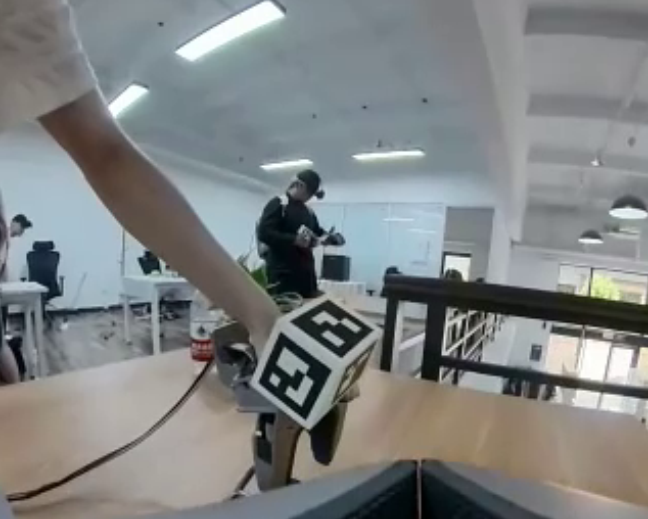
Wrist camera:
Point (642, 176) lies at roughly 4.04 metres from the camera.
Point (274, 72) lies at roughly 4.79 metres from the camera.
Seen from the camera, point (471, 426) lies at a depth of 0.51 metres.
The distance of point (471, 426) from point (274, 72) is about 5.50 metres.
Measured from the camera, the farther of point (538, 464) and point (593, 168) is point (593, 168).
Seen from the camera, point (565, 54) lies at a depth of 2.75 metres.
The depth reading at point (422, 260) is 6.25 metres.
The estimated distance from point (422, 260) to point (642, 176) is 4.97 metres.
